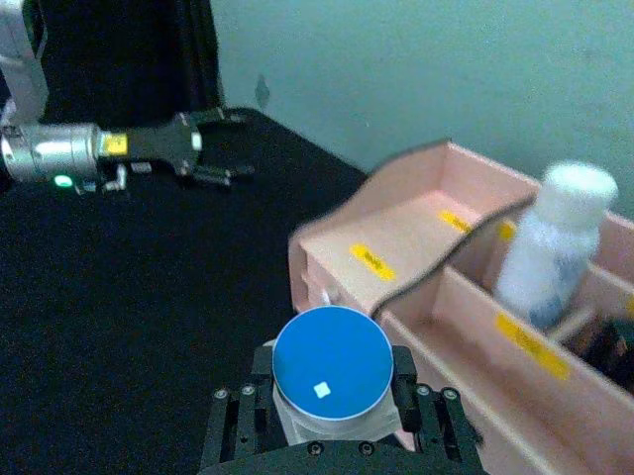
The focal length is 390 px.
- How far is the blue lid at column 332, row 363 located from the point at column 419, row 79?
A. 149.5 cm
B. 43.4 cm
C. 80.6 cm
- B
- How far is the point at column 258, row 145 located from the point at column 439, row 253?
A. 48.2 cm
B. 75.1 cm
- A
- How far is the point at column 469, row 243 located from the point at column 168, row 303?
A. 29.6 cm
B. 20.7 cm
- A
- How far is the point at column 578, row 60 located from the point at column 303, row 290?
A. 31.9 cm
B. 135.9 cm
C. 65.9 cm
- A
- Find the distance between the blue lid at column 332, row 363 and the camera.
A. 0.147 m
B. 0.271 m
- A
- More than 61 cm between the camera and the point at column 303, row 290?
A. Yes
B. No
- B
